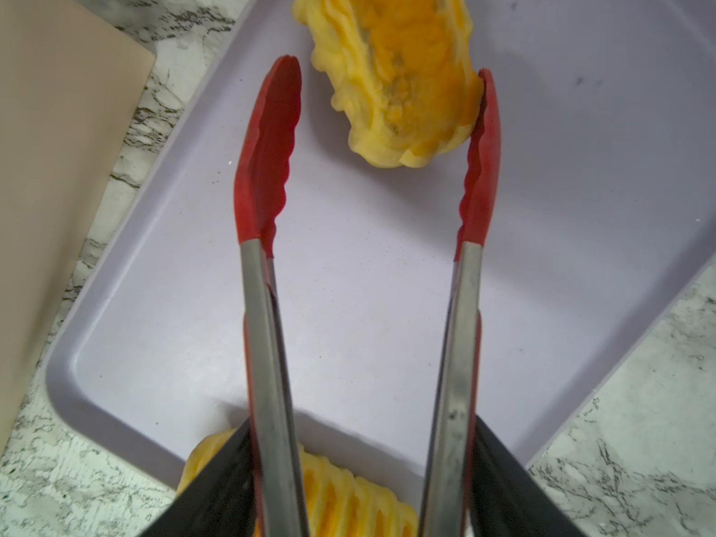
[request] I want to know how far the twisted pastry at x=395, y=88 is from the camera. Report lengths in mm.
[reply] 120 millimeters
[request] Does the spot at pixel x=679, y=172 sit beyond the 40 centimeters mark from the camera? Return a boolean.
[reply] false
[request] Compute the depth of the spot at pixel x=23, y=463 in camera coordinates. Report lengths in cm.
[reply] 20.9 centimeters
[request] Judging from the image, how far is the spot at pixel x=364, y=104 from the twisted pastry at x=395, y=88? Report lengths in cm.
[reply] 1.4 centimeters
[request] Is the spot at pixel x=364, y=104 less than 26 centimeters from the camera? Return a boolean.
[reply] true
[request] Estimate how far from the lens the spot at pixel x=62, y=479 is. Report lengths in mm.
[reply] 211 millimeters
